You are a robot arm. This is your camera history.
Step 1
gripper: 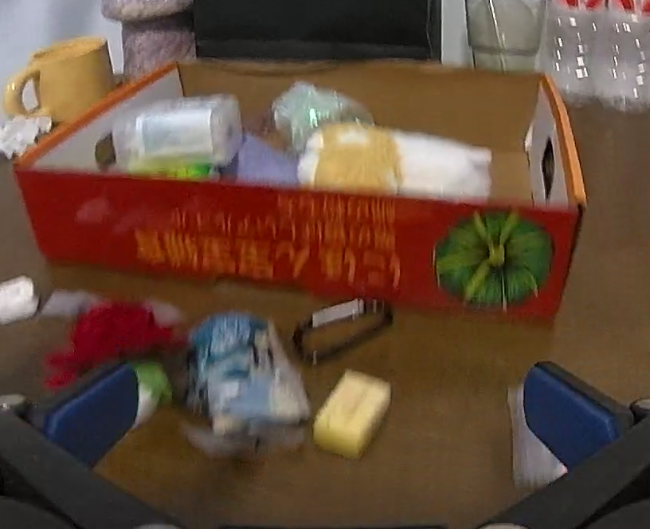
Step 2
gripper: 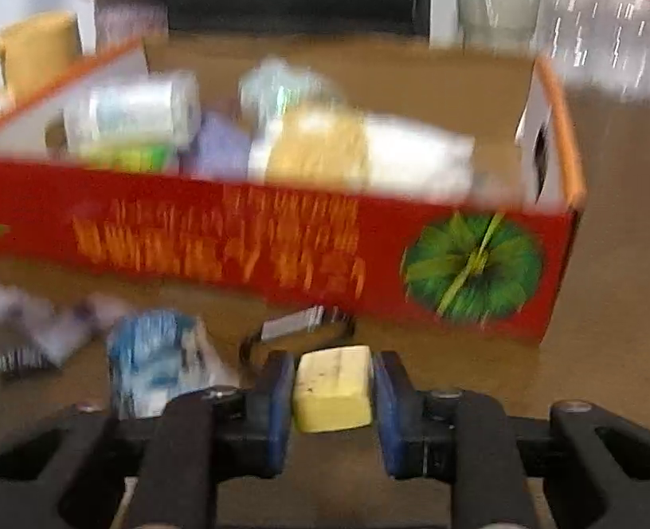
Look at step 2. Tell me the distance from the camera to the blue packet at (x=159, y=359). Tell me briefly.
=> Looks like 9.0 in.
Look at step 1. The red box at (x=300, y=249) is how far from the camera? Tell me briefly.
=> 12.1 in from the camera.
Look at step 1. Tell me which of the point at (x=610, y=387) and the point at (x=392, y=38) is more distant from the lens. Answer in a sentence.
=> I'd go with the point at (x=392, y=38).
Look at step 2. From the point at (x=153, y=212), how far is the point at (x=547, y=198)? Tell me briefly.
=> Around 7.5 in.
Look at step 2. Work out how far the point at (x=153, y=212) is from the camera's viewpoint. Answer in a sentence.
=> It's 10.6 in away.
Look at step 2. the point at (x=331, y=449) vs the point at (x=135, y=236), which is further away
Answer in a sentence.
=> The point at (x=135, y=236) is farther.
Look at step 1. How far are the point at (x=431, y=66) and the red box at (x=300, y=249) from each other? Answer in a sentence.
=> The distance is about 9.2 in.
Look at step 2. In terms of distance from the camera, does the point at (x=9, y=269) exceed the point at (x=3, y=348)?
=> Yep.
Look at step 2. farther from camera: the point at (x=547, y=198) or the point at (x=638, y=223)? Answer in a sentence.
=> The point at (x=638, y=223) is deeper.
